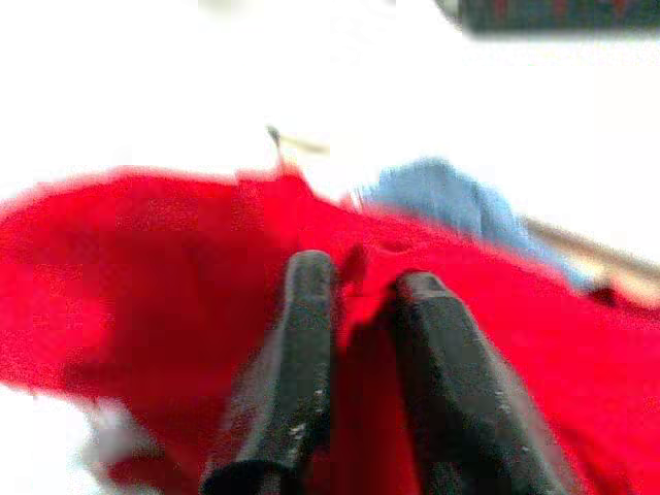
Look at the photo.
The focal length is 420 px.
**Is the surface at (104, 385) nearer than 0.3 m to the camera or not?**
Yes

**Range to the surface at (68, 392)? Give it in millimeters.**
155 mm

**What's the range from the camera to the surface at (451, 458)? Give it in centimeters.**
5.6 cm

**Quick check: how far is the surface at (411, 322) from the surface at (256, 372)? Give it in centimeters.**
2.8 cm

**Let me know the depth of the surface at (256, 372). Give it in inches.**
2.5 in

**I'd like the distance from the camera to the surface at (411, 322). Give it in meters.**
0.074 m

